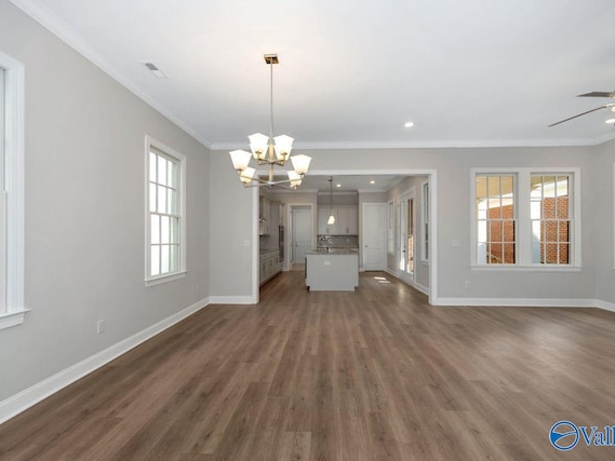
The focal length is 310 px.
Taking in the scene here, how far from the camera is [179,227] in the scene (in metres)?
4.63

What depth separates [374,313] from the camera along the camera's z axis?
4.93 m

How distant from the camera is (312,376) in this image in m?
2.72

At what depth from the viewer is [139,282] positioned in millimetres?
3604

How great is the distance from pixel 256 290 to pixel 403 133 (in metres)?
3.73

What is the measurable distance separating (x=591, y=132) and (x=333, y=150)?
4.13m

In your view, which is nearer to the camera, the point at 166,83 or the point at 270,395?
the point at 270,395

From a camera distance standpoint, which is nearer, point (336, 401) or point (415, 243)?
point (336, 401)

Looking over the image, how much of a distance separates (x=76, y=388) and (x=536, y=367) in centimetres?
401

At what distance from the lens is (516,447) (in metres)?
1.78

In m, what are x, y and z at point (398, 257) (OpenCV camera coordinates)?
(2.72, 0.81, 9.22)

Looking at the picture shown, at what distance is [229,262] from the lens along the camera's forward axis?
5.68 metres

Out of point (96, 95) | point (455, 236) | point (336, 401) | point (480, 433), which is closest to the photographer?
point (480, 433)

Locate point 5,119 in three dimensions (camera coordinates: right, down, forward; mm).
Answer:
(-2023, -749, 2146)

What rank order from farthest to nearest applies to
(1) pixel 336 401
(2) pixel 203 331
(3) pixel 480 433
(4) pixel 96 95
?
(2) pixel 203 331 → (4) pixel 96 95 → (1) pixel 336 401 → (3) pixel 480 433

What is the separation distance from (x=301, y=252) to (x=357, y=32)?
935cm

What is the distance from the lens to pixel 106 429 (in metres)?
2.00

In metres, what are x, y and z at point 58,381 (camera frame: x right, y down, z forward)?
(-1.96, 1.20, 2.51)

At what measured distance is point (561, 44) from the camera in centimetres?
267

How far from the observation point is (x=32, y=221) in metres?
2.30

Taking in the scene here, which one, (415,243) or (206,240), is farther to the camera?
(415,243)

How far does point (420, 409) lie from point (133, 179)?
3543 millimetres

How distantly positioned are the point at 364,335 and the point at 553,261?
13.3ft
